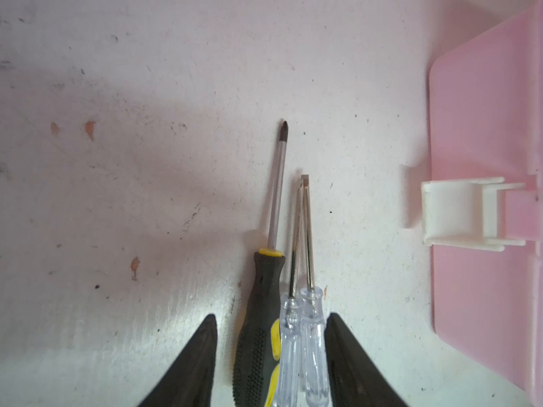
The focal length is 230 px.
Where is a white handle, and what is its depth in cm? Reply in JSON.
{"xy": [449, 211], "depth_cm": 17.7}
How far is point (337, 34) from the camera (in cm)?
16.2
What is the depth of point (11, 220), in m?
0.09
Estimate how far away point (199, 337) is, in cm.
7.9
